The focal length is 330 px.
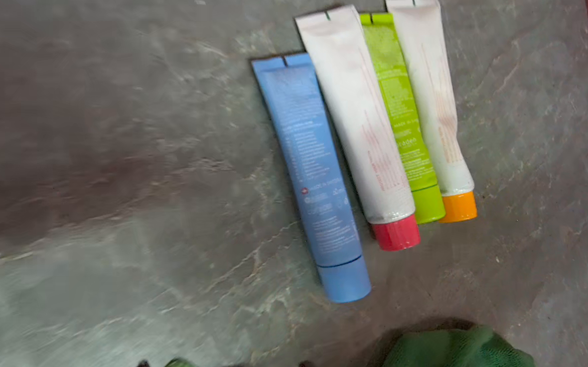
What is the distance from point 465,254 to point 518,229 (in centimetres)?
8.7

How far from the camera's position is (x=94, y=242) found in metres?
0.153

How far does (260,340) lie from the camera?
0.672 ft

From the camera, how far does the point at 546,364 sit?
15.36 inches

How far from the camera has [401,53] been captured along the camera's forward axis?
28.1 cm

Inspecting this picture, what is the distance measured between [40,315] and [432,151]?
0.276m

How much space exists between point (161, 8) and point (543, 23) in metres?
0.434

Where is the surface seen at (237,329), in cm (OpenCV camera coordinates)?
(-3.5, 8.2, 19.7)

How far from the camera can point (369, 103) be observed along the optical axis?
0.245 meters

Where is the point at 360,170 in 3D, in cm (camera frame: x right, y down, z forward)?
(4.2, -0.8, 24.1)

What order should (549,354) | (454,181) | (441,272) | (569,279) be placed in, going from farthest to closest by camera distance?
1. (569,279)
2. (549,354)
3. (441,272)
4. (454,181)

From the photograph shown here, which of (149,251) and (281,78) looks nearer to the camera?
(149,251)

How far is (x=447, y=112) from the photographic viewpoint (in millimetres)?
288

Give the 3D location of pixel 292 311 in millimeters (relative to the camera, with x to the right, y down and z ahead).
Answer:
(-3, 78, 221)

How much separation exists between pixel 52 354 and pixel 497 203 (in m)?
0.377

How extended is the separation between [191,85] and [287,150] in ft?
0.226

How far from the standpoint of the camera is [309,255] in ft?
0.761

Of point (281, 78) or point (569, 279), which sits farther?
point (569, 279)

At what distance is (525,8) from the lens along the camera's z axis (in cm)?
42.1

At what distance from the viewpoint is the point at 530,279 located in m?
0.384

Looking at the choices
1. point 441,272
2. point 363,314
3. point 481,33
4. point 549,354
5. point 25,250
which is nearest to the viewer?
point 25,250

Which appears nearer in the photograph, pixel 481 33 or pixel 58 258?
pixel 58 258
